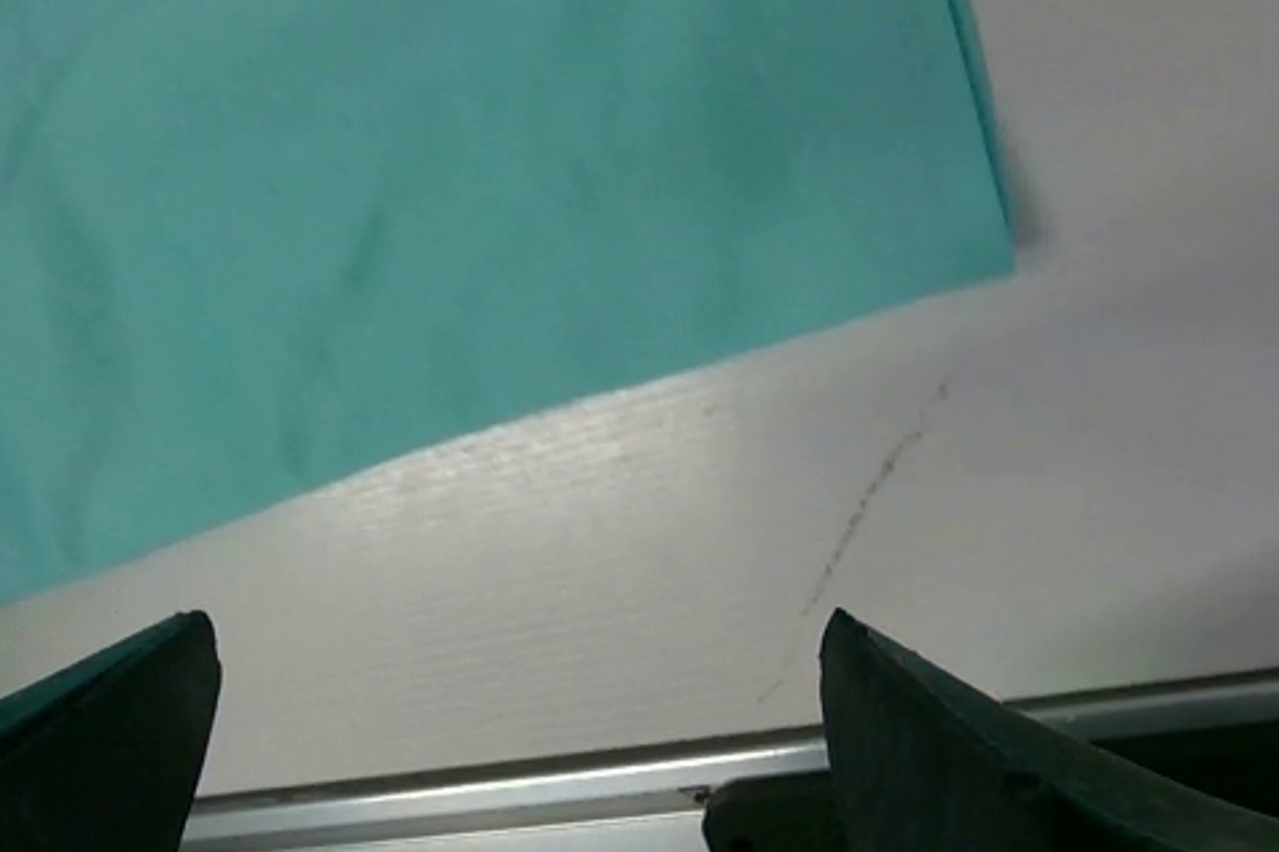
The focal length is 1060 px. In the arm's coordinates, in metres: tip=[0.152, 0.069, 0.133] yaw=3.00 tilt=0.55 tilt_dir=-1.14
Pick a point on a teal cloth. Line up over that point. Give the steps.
Teal cloth: at (119, 208)
Where the gripper would land: (694, 391)
Offset right in the image ~ -0.156 m
Offset up in the image ~ 0.037 m
Image right, in the arm's axes = (cos(yaw), sin(yaw)) = (cos(3.00), sin(3.00)) = (-0.990, 0.141)
Image up, in the arm's axes = (-sin(yaw), cos(yaw)) = (-0.141, -0.990)
Move = offset right * image right + offset up * image up = -0.156 * (-0.990, 0.141) + 0.037 * (-0.141, -0.990) = (0.149, -0.059) m
Goal = tip + move = (0.152, 0.069) + (0.149, -0.059) = (0.301, 0.010) m
Distance to move = sqrt(0.149**2 + (-0.059)**2) = 0.160 m
Lined up to begin with (within 0.02 m)? 0.160 >= 0.02, so no
